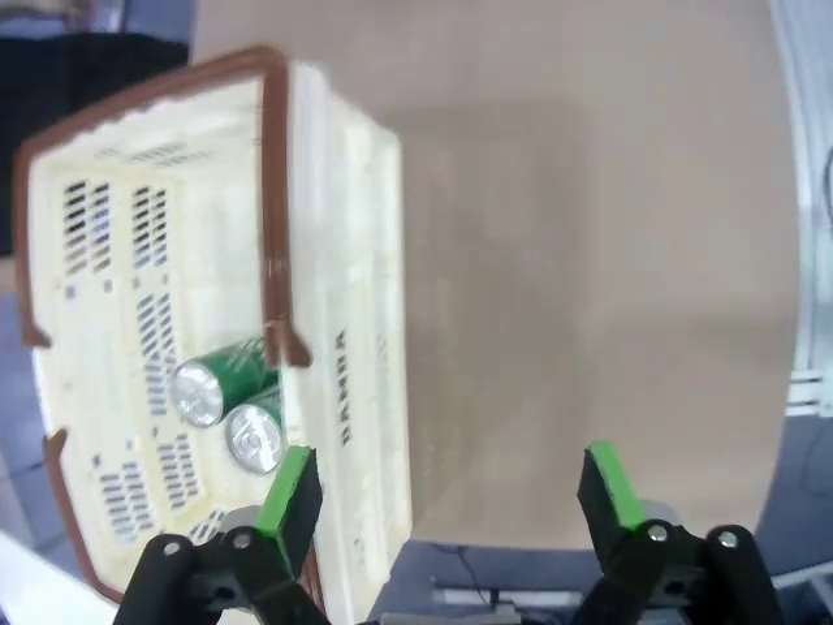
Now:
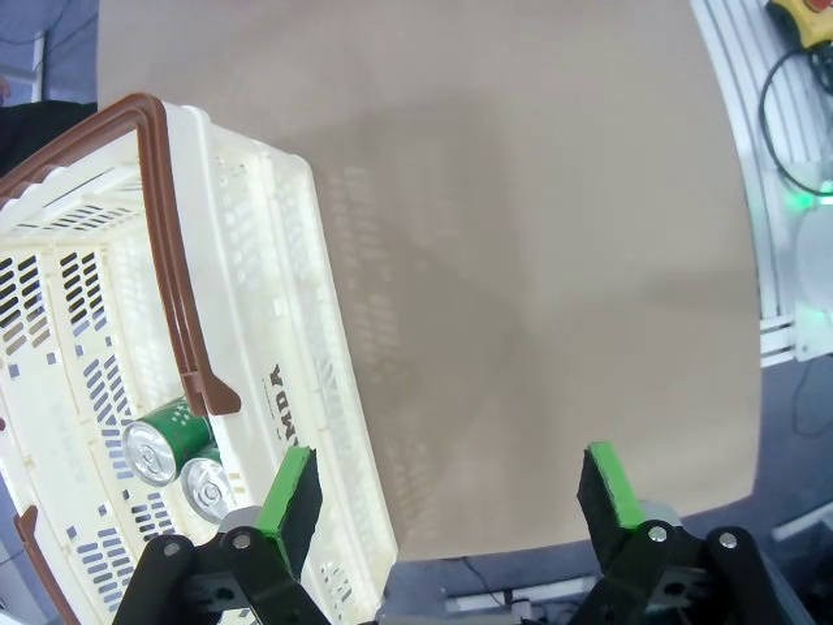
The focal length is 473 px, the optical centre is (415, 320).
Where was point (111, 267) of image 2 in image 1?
[181, 207]
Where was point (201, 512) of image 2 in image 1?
[239, 459]
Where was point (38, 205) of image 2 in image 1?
[130, 134]
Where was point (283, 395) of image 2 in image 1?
[343, 359]
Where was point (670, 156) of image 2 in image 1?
[738, 199]
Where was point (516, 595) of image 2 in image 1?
[502, 596]
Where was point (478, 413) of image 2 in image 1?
[516, 409]
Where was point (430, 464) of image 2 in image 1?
[461, 450]
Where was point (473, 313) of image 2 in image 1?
[530, 313]
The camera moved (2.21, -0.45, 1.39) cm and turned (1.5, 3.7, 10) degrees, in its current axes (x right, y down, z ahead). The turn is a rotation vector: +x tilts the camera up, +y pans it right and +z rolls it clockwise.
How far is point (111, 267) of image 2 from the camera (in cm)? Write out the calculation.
Match in image 1: (181, 207)
Lens distortion: too large to triangulate
Estimated depth: about 41.2 cm
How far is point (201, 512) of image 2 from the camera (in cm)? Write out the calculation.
Match in image 1: (239, 459)
Lens distortion: too large to triangulate
Estimated depth: about 28.7 cm
